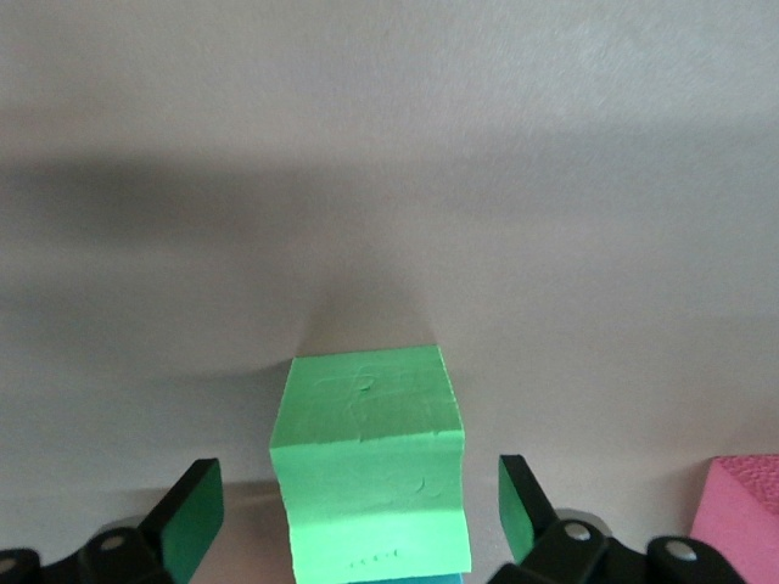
**Exercise: find the lateral displacement from the fingertips to the green block @ (x=371, y=456). In cm, please. Format: JSON Positive means left.**
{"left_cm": -0.4}

**Please report the distance between the lens and the green block @ (x=371, y=456). In cm, please. Format: JSON**
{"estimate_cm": 14.4}

**End effector frame, image vertical: up or down toward the green block @ (x=371, y=456)? Format: JSON**
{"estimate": "up"}

